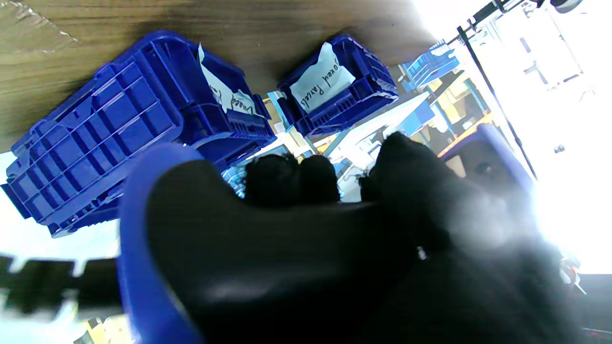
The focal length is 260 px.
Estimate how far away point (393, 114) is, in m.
0.969
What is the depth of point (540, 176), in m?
1.148
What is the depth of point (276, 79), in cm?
57.7
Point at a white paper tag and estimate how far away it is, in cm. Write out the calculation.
Position in the image: (326, 79)
Endpoints: (294, 96), (338, 63)
Apparent size = √((338 - 294)² + (96 - 63)²) = 55 px
Real size ≈ 12.2 cm
Depth = focal length · real size / apparent size = 260 · 12.2 / 55 = 57.7 cm
